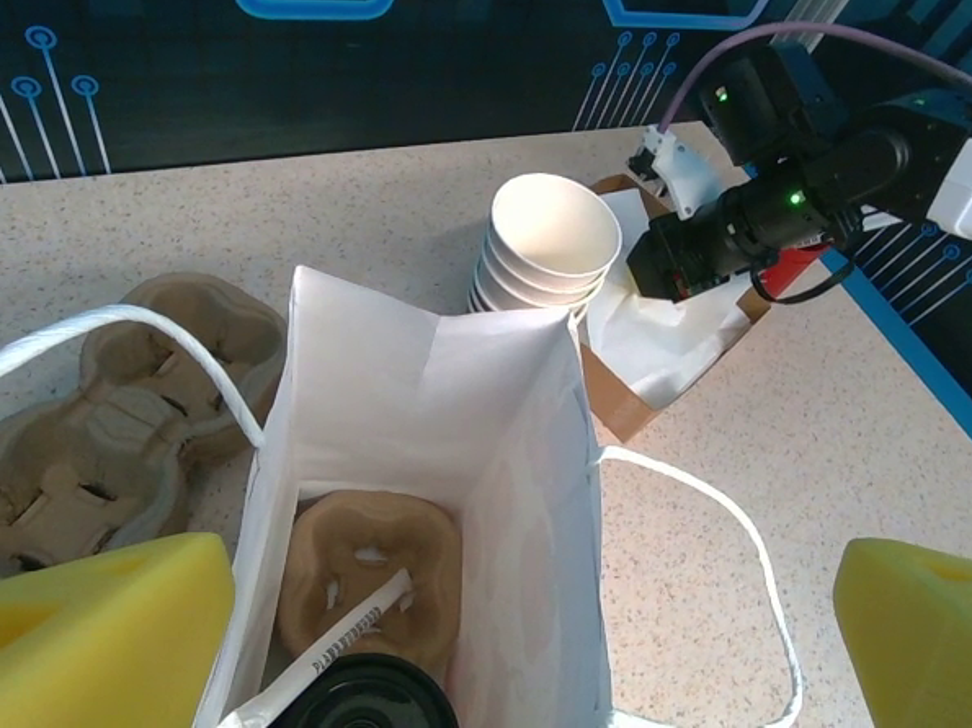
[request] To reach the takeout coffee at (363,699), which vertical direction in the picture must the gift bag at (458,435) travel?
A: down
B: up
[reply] A
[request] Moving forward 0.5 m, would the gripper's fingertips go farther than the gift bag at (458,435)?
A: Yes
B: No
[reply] A
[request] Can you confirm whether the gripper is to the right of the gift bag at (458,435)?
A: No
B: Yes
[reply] B
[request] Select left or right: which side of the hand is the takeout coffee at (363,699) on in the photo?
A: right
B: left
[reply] B
